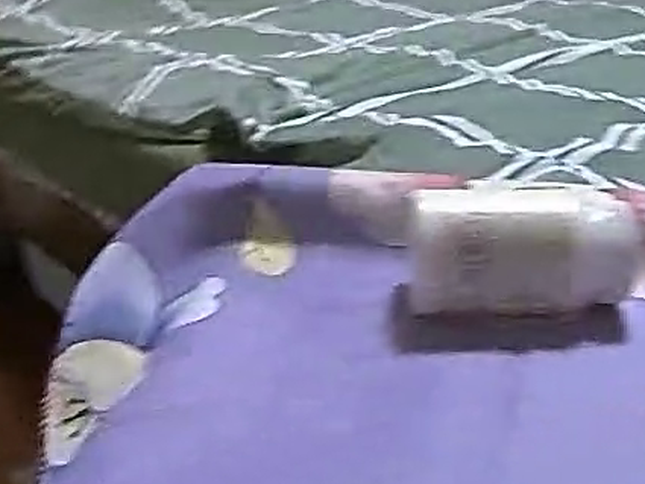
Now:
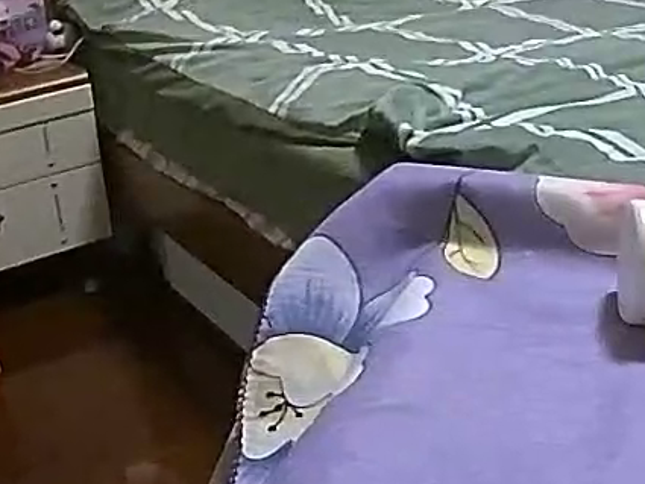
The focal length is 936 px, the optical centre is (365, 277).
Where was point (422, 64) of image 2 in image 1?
[272, 57]
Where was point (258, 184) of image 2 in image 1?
[111, 185]
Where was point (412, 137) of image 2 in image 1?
[256, 132]
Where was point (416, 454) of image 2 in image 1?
[191, 456]
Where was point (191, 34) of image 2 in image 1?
[46, 37]
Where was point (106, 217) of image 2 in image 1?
out of view
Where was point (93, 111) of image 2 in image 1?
out of view
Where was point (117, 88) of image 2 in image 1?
out of view
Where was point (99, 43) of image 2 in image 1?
out of view
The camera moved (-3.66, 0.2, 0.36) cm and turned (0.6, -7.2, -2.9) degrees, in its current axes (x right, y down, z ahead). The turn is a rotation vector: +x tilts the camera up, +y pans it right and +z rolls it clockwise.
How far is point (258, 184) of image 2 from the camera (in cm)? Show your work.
Match in image 1: (111, 185)
Lens distortion: too large to triangulate
Depth by eye ≈ 140.2 cm
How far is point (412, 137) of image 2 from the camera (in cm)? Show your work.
Match in image 1: (256, 132)
Lens distortion: small
With the camera's turn undone = (256, 132) rotated by (-0.6, 7.2, 2.9) degrees = (381, 141)
Disparity in x = 381 − 412 = -31 px
Pixels from centre = 381 − 365 = 16 px
Depth = (focal length × move right − pixels from centre × move ahead) ÷ disparity = (936 × (-3.66) − 16 × 0.36) ÷ (-31) = (-3425.76 − 5.76) ÷ (-31) = -3431.52 ÷ (-31) = 110.7 cm
